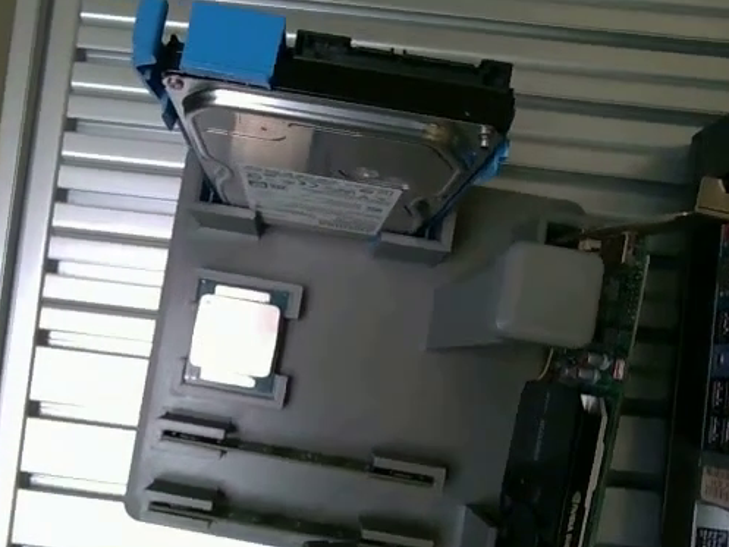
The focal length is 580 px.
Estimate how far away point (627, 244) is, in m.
0.230
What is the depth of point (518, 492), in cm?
26.4
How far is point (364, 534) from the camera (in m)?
0.284
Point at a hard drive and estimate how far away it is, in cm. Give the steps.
Position in the image: (320, 132)
Edge pixels: (156, 94), (498, 166)
Size in pixels = √((498 − 156)² + (166 − 94)²) = 349 px
True size ≈ 11.0 cm
Depth = focal length × true size / size in pixels = 580 × 11.0 / 349 = 18.3 cm
